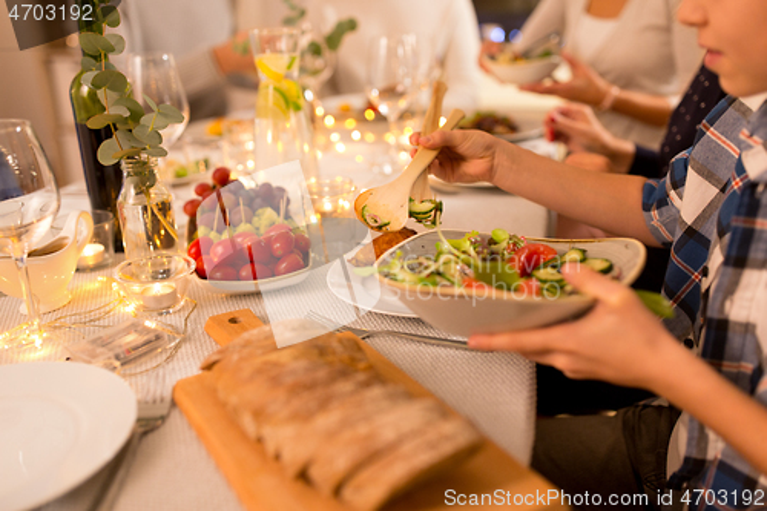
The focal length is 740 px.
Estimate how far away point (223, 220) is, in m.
0.82
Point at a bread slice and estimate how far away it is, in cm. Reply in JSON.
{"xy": [370, 441], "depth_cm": 51.3}
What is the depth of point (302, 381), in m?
0.57
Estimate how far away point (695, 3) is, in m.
0.61
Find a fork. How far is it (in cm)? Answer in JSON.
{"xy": [385, 332], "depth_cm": 71.9}
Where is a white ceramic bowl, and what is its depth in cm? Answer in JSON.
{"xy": [502, 301], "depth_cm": 58.9}
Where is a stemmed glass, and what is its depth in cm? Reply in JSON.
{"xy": [391, 80], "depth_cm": 135.1}
